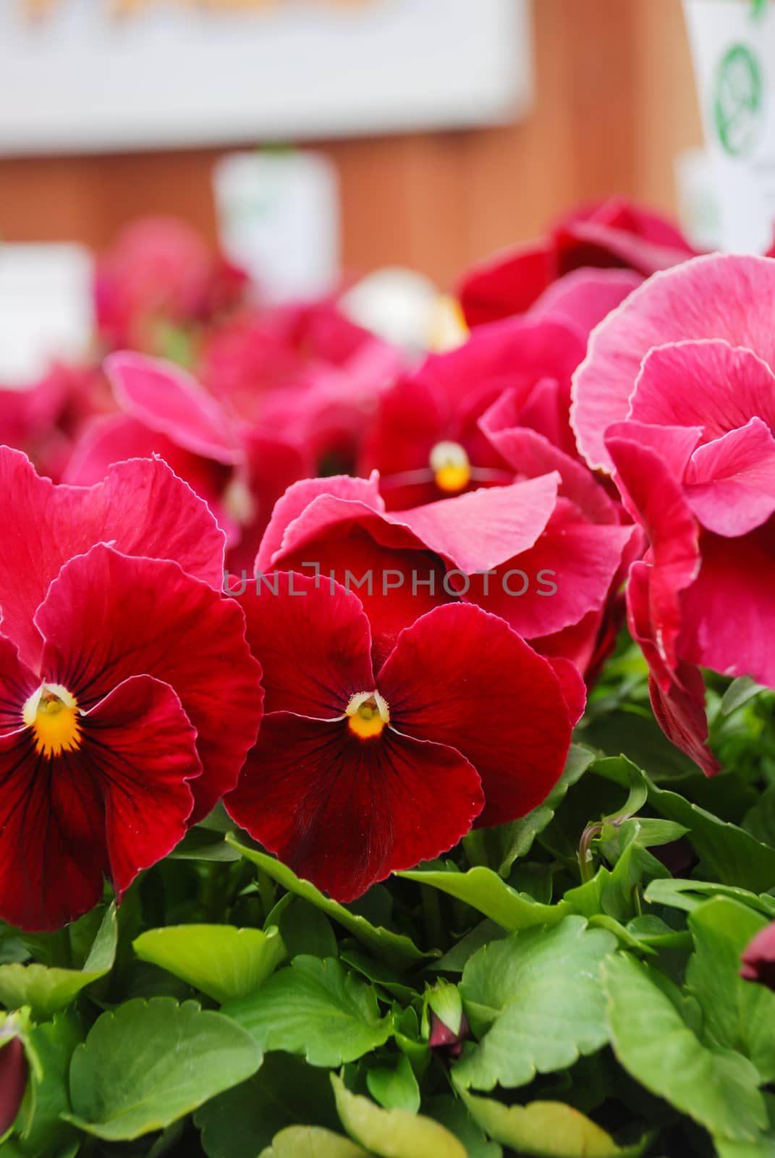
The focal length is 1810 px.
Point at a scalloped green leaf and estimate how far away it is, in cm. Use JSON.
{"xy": [155, 1067], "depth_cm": 31.4}
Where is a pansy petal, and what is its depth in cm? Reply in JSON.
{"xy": [161, 645], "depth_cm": 32.4}
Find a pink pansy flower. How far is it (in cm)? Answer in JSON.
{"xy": [451, 553], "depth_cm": 34.4}
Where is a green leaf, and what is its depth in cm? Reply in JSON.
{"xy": [354, 923], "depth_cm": 33.0}
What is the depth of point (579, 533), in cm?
36.4
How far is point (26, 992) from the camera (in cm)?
32.3
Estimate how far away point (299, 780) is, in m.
0.341
